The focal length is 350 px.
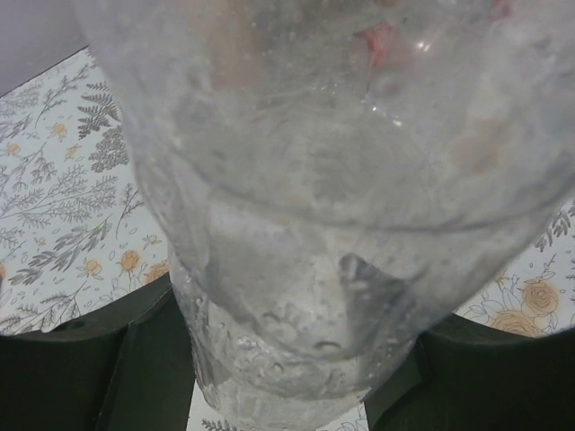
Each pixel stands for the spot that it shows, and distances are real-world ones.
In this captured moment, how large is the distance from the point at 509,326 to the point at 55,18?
62.9 cm

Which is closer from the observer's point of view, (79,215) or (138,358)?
(138,358)

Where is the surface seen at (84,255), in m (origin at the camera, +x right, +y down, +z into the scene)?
(-0.196, 0.037, 0.349)

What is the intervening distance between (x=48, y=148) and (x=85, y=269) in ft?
0.563

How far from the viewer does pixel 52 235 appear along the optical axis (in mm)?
361

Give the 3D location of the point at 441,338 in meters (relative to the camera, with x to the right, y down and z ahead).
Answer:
(0.032, 0.024, 0.069)

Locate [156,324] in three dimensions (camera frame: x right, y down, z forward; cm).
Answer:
(-3.1, 2.6, 8.7)

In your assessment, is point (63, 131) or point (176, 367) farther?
point (63, 131)

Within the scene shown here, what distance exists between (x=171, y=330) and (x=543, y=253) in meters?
0.336

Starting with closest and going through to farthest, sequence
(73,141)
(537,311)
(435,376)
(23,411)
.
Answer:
(23,411) → (435,376) → (537,311) → (73,141)

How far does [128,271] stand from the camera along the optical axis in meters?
0.337

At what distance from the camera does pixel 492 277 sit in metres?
0.307

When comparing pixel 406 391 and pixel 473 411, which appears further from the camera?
pixel 406 391

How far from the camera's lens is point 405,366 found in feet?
0.271

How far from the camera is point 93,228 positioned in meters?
0.360

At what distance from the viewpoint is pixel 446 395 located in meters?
0.066

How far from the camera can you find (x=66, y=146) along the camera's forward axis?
0.410m

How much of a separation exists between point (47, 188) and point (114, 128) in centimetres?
10.0

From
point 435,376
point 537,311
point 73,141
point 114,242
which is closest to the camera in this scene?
point 435,376

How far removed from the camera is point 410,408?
8.1cm

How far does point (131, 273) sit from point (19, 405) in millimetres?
311

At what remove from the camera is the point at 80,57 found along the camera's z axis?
47.5 cm

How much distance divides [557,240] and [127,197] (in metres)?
0.417
